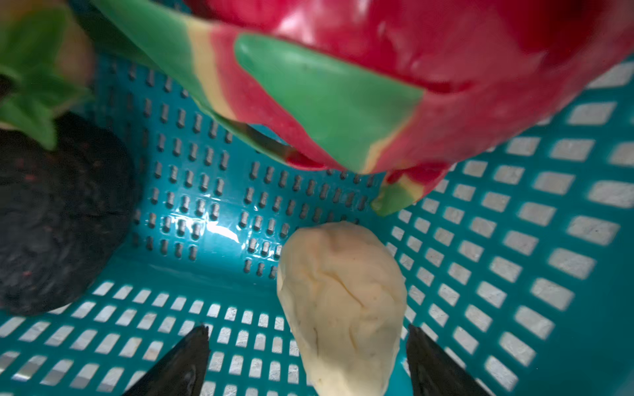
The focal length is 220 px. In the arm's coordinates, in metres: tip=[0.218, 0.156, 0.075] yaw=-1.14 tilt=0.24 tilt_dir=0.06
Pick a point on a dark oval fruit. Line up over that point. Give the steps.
Dark oval fruit: at (51, 212)
Where the gripper would land: (308, 310)
Error right in the picture ≈ -0.101 m
Error up in the picture ≈ 0.049 m
Picture right, in the arm's axes = (cos(yaw), sin(yaw)) = (cos(-1.14), sin(-1.14)) = (0.418, -0.909)
Picture up, in the arm's axes = (-sin(yaw), cos(yaw)) = (0.909, 0.418)
Move = error right · picture right + error up · picture up = -0.101 · (0.418, -0.909) + 0.049 · (0.909, 0.418) = (0.002, 0.112) m
Target = tip + move = (0.218, 0.156) + (0.002, 0.112) = (0.220, 0.268) m
Length of the move = √(0.002² + 0.112²) = 0.112 m
Already lined up (within 0.02 m)? 0.112 ≥ 0.02, so no
